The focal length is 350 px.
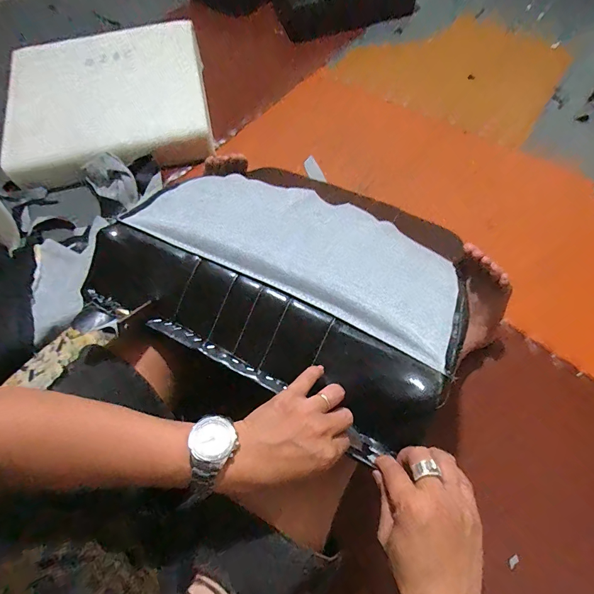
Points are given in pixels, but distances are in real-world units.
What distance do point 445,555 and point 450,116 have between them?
1.029m

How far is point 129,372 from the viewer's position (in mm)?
483

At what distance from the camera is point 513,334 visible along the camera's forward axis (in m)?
0.749

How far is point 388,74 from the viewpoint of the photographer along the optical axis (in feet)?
3.455

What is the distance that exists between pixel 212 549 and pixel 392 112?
3.412 feet

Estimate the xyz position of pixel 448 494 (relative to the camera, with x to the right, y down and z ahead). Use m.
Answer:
(0.139, 0.181, 0.326)

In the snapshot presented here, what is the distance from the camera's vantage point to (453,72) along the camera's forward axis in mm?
1048

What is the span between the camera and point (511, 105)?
0.995 m

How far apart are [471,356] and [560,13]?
1236mm

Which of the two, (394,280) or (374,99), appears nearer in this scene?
(394,280)

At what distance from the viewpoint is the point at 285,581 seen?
34.7 centimetres

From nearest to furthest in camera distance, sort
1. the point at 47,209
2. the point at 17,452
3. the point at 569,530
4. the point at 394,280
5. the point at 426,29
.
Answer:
the point at 17,452
the point at 394,280
the point at 569,530
the point at 47,209
the point at 426,29

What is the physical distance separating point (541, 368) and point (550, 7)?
4.067 ft

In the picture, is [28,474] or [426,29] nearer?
[28,474]

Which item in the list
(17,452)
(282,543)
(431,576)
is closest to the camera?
(17,452)

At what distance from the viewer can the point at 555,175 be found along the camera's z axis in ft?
3.032

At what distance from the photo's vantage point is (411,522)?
31.2 centimetres

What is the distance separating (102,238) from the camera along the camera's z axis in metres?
0.497

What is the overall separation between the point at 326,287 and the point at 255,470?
0.746 feet

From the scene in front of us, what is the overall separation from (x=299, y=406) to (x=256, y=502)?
164 mm

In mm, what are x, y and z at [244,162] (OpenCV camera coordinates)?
(-113, -290, 763)

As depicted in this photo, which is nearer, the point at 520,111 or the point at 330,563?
the point at 330,563

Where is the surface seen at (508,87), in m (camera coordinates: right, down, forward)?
(0.614, -0.608, 1.027)
